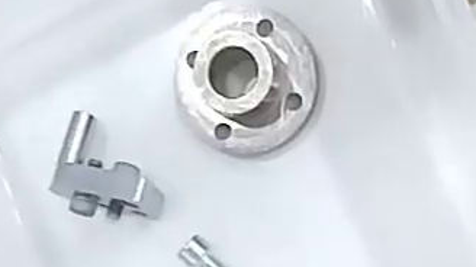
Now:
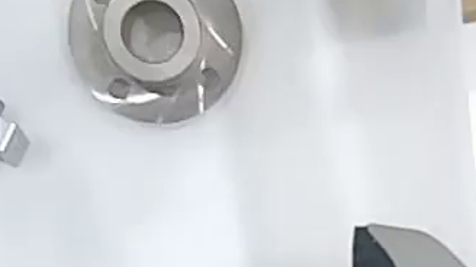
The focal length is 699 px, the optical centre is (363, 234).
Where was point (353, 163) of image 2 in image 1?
[438, 147]
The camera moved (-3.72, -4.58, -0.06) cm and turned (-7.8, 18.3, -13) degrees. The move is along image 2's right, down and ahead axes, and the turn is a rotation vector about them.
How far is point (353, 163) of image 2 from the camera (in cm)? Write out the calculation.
Match in image 1: (438, 147)
Lens distortion: small
With the camera's turn undone = (438, 147) rotated by (7.8, -18.3, 13) degrees = (243, 40)
Disparity in y = 40 − 163 = -123 px
Pixels from centre = 40 − 234 = -194 px
Depth = (focal length × move down − pixels from centre × move ahead) ÷ disparity = (699 × (-4.58) − (-194) × (-0.06)) ÷ (-123) = (-3201.42 − 11.64) ÷ (-123) = -3213.06 ÷ (-123) = 26.1 cm
